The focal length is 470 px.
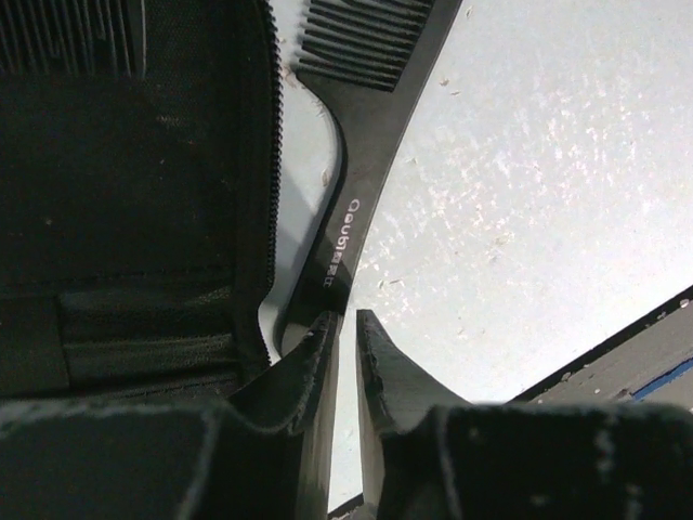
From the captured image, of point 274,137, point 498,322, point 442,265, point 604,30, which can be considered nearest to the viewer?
point 274,137

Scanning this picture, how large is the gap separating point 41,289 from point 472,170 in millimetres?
119

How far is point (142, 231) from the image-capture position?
0.110 metres

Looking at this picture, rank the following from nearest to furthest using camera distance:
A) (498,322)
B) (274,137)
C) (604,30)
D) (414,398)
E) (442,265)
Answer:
(414,398)
(274,137)
(604,30)
(442,265)
(498,322)

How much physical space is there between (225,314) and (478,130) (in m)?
0.089

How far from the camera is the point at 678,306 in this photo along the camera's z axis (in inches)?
8.90

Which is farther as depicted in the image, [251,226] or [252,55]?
[251,226]

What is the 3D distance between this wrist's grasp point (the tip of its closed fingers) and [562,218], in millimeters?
86

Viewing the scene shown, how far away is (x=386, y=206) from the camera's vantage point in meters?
0.138

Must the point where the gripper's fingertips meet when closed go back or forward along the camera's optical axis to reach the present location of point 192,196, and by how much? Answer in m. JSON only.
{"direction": "back", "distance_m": 0.040}

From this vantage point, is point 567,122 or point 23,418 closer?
point 23,418

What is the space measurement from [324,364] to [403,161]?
60 millimetres

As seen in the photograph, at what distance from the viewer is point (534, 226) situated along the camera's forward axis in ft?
0.534

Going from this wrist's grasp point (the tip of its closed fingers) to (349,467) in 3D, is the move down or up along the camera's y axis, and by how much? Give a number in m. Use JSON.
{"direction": "down", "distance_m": 0.077}

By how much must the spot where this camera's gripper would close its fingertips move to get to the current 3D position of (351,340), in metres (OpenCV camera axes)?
(0.003, 0.009, 0.017)

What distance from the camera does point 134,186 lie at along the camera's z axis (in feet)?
0.340

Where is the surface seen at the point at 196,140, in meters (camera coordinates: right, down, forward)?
(-0.033, -0.026, 0.102)

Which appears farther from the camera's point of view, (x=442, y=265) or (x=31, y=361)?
(x=442, y=265)

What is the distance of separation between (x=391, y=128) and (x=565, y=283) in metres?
0.109

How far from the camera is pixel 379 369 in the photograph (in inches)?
3.66

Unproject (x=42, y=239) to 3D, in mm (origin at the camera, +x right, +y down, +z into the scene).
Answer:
(-68, -4, 104)

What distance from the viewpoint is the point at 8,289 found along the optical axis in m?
0.108

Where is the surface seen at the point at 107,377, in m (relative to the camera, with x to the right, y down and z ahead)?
(-0.066, 0.032, 0.128)

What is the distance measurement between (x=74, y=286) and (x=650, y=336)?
0.823 ft

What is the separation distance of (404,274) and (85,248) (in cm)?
9.4

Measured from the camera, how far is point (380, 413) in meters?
0.071

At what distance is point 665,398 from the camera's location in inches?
10.83
